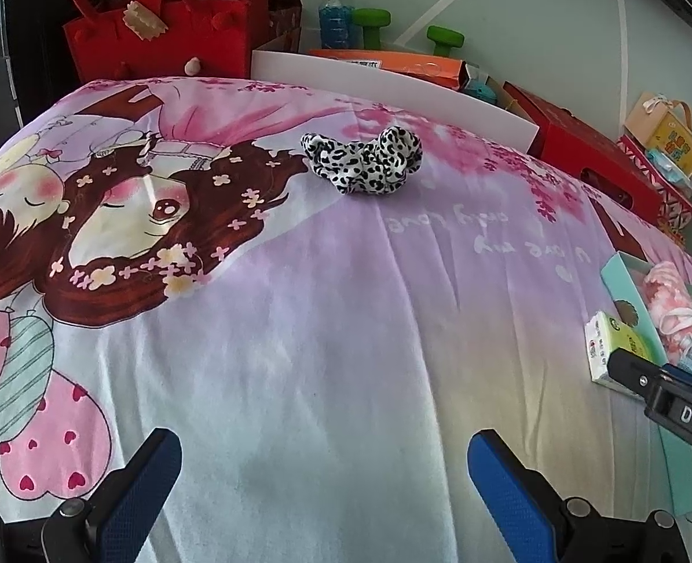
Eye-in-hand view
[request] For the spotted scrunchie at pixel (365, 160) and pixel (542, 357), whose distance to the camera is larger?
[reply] the spotted scrunchie at pixel (365, 160)
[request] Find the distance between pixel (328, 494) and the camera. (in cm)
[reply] 11.7 cm
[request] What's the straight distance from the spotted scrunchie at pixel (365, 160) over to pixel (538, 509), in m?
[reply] 0.217 m
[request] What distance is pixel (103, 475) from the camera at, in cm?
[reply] 10.1 cm
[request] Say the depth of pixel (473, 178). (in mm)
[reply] 318 mm
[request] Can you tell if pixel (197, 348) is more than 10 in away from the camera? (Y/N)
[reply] N
